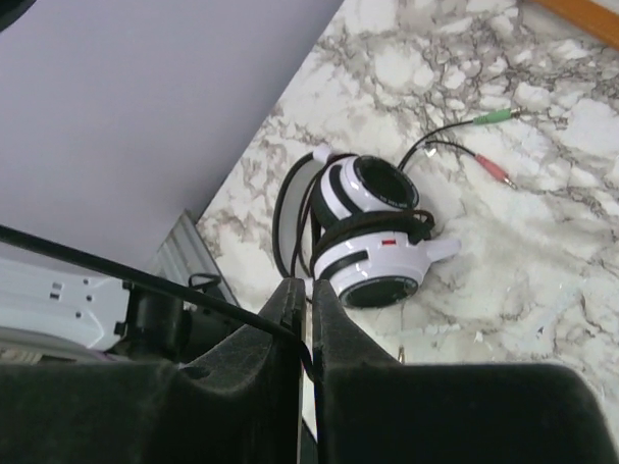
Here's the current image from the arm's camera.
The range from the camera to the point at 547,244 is 327 millimeters.
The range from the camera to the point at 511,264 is 341 millimeters.
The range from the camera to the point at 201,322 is 520 millimeters.
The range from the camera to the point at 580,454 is 29 millimeters.
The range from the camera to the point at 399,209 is 360 millimeters.
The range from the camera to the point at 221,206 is 695 millimeters.
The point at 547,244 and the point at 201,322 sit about 374 millimeters from each other.
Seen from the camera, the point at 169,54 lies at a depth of 637 millimeters.
